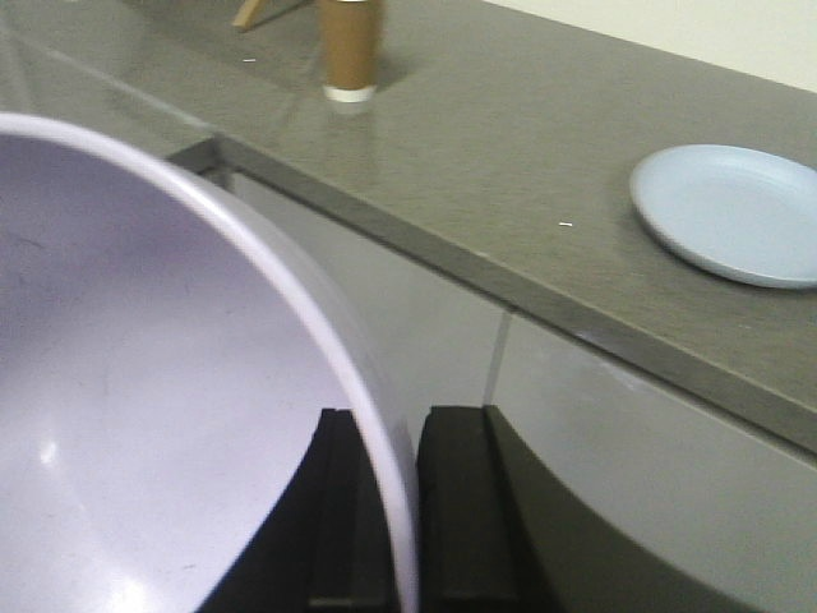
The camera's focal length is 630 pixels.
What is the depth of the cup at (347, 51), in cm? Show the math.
Physical size: about 6.9 cm
Edge pixels: (324, 51), (377, 51)
Size in pixels = 377 - 324 = 53 px
Depth = focal length * physical size / size in pixels = 630 * 6.9 / 53 = 82.0 cm
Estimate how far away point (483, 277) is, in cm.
64.3
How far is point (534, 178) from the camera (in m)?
0.73
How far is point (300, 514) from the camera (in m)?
0.09
